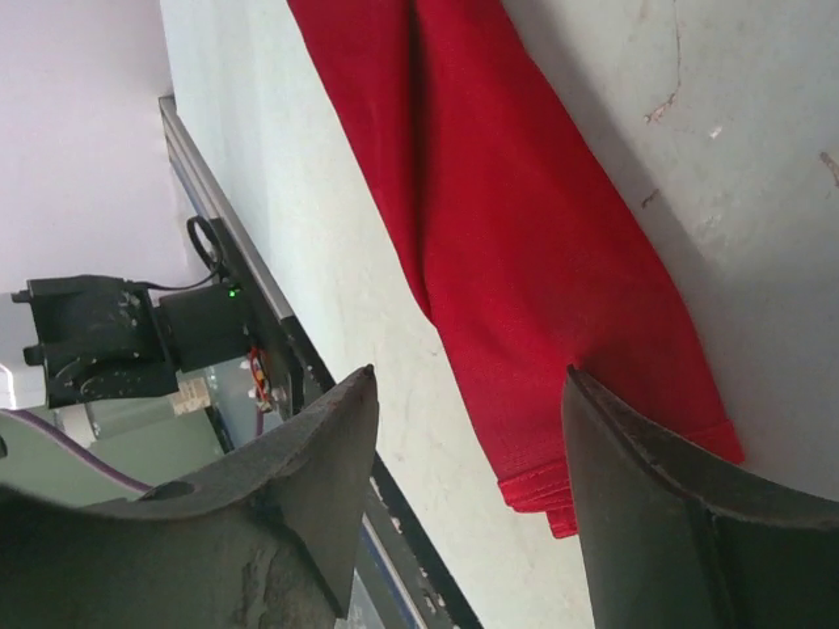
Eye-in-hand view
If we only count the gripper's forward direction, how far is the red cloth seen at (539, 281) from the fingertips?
1.7 centimeters

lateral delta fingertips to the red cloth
1.8 centimeters to the right

